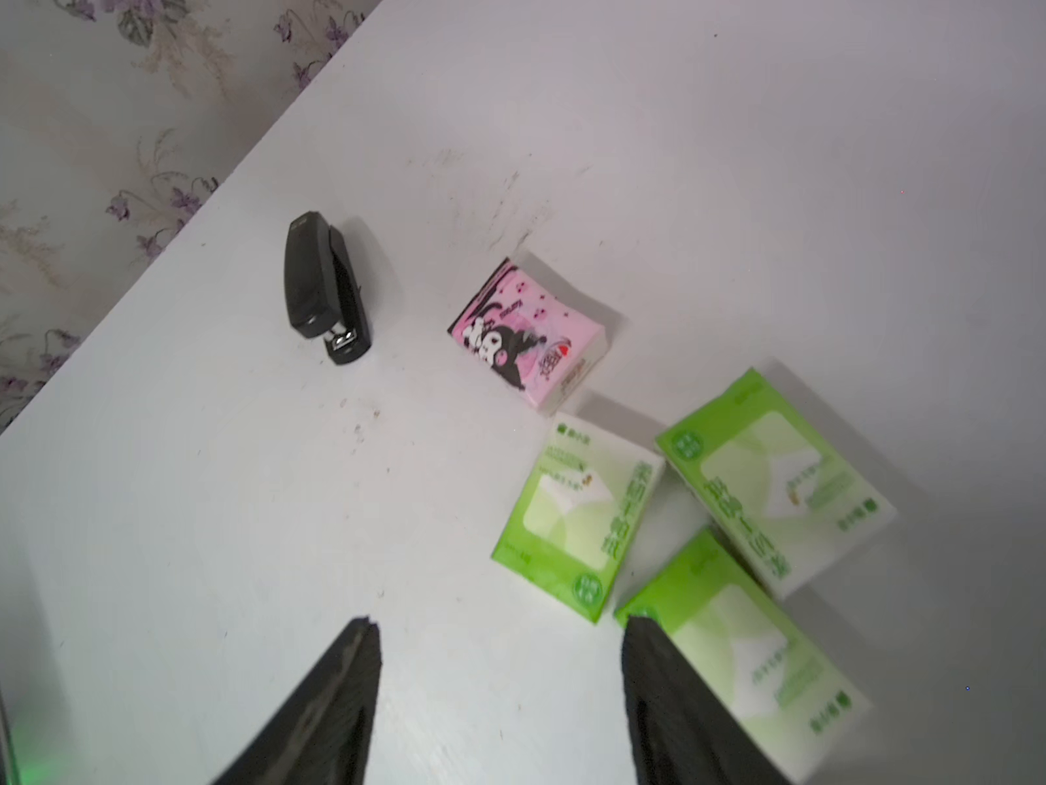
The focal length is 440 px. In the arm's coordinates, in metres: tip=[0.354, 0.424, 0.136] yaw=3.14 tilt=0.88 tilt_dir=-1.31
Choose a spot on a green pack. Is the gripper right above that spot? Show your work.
Green pack: pixel (796, 508)
Going straight down, the gripper lands at: (563, 611)
Error right in the image ≈ 0.092 m
Error up in the image ≈ 0.036 m
Image right, in the arm's axes = (cos(yaw), sin(yaw)) = (cos(3.14), sin(3.14)) = (-1.000, 0.002)
Image up, in the arm's axes = (-sin(yaw), cos(yaw)) = (-0.002, -1.000)
Move = error right × image right + error up × image up = 0.092 × (-1.000, 0.002) + 0.036 × (-0.002, -1.000) = (-0.092, -0.036) m
Goal = tip + move = (0.354, 0.424) + (-0.092, -0.036) = (0.262, 0.388) m
Length of the move = √((-0.092)² + (-0.036)²) = 0.099 m
Lined up (within 0.02 m)? 0.099 ≥ 0.02, so no
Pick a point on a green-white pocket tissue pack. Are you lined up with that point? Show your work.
Green-white pocket tissue pack: pixel (591, 483)
Going straight down, the gripper lands at: (563, 611)
Error right in the image ≈ 0.015 m
Error up in the image ≈ 0.049 m
Image right, in the arm's axes = (cos(yaw), sin(yaw)) = (cos(3.14), sin(3.14)) = (-1.000, 0.002)
Image up, in the arm's axes = (-sin(yaw), cos(yaw)) = (-0.002, -1.000)
Move = error right × image right + error up × image up = 0.015 × (-1.000, 0.002) + 0.049 × (-0.002, -1.000) = (-0.015, -0.049) m
Goal = tip + move = (0.354, 0.424) + (-0.015, -0.049) = (0.339, 0.375) m
Length of the move = √((-0.015)² + (-0.049)²) = 0.051 m
Lined up (within 0.02 m)? 0.051 ≥ 0.02, so no
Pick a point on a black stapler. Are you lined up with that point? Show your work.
Black stapler: pixel (321, 284)
Going straight down, the gripper lands at: (563, 611)
Error right in the image ≈ -0.134 m
Error up in the image ≈ 0.164 m
Image right, in the arm's axes = (cos(yaw), sin(yaw)) = (cos(3.14), sin(3.14)) = (-1.000, 0.002)
Image up, in the arm's axes = (-sin(yaw), cos(yaw)) = (-0.002, -1.000)
Move = error right × image right + error up × image up = -0.134 × (-1.000, 0.002) + 0.164 × (-0.002, -1.000) = (0.134, -0.164) m
Goal = tip + move = (0.354, 0.424) + (0.134, -0.164) = (0.488, 0.260) m
Length of the move = √(0.134² + (-0.164)²) = 0.212 m
Lined up (within 0.02 m)? 0.212 ≥ 0.02, so no
